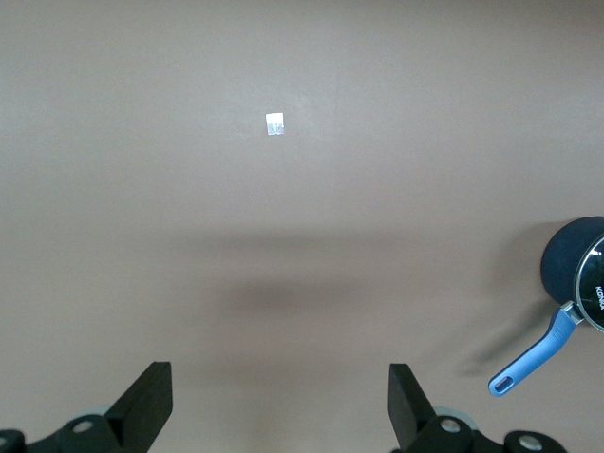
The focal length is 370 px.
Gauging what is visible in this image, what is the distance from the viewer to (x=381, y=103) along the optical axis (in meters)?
0.543

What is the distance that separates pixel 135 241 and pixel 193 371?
0.767 ft

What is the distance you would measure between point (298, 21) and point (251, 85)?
11.2cm

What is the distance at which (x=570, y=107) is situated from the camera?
54.8 centimetres

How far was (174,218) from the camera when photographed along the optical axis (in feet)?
1.850

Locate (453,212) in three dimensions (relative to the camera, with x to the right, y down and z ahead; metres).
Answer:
(0.236, -0.022, 0.571)

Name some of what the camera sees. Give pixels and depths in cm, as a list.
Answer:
- small white tag (275, 123): 54.4 cm

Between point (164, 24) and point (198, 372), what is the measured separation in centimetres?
53.5

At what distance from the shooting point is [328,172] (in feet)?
1.826

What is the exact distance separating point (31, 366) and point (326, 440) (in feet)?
1.663

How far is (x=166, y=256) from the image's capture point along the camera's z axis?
0.573 metres

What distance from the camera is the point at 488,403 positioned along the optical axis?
625mm

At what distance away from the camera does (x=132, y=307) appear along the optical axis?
586 millimetres

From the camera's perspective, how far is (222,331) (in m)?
0.595

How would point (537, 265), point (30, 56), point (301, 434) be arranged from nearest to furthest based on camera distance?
point (30, 56), point (537, 265), point (301, 434)

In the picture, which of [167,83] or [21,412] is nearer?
[167,83]

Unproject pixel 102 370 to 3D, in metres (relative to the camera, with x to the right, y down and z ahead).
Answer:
(-0.330, 0.239, 0.603)

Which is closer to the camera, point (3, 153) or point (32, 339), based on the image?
point (3, 153)
